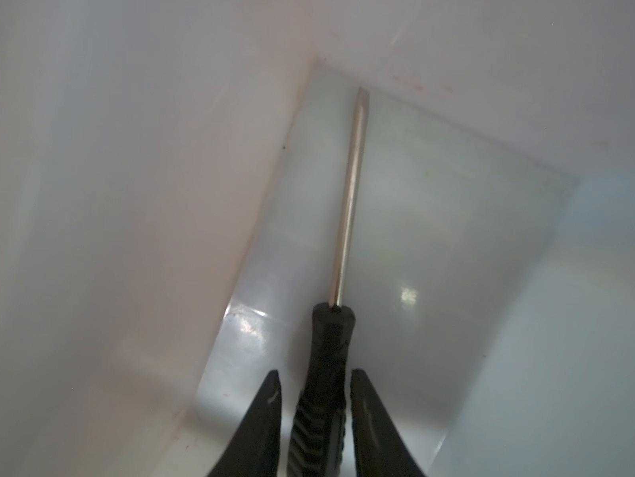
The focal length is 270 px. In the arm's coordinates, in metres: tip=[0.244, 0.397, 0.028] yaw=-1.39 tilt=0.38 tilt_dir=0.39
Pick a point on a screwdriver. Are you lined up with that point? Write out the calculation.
Screwdriver: at (315, 448)
Where the gripper would land: (320, 388)
Offset right in the image ≈ -0.001 m
Offset up in the image ≈ -0.015 m
Image right, in the arm's axes = (cos(yaw), sin(yaw)) = (cos(-1.39), sin(-1.39)) = (0.180, -0.984)
Image up, in the arm's axes = (-sin(yaw), cos(yaw)) = (0.984, 0.180)
Move = offset right × image right + offset up × image up = -0.001 × (0.180, -0.984) + (-0.015) × (0.984, 0.180) = (-0.015, -0.002) m
Target = tip + move = (0.244, 0.397) + (-0.015, -0.002) = (0.229, 0.395) m
Distance to move = √((-0.015)² + (-0.002)²) = 0.015 m
Lined up (within 0.02 m)? 0.015 < 0.02, so yes
